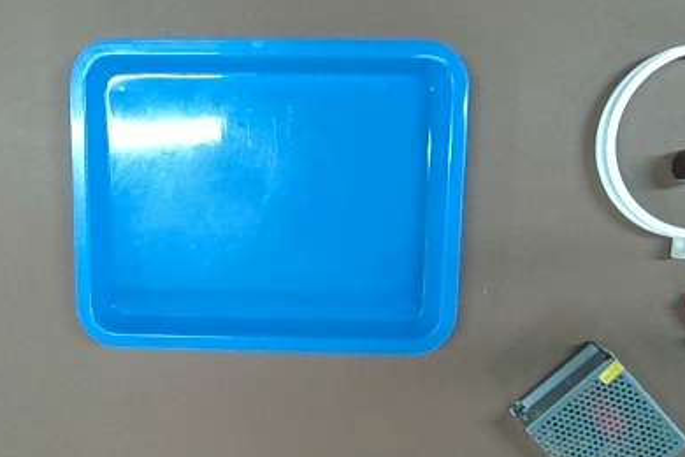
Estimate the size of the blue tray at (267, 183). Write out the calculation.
Physical size ≈ 33.6 cm
Edge pixels: (74, 196), (462, 196)
Size in pixels = 462 - 74 = 388 px
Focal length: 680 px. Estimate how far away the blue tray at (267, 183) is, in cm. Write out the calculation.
Distance from the camera = focal length × physical size / size in pixels = 680 × 33.6 / 388 = 58.9 cm
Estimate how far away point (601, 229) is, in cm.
60.4
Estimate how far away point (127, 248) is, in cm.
62.2
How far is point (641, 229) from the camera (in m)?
0.603
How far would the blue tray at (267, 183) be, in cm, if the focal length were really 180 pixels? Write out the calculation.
Distance from the camera = focal length × physical size / size in pixels = 180 × 33.6 / 388 = 15.6 cm
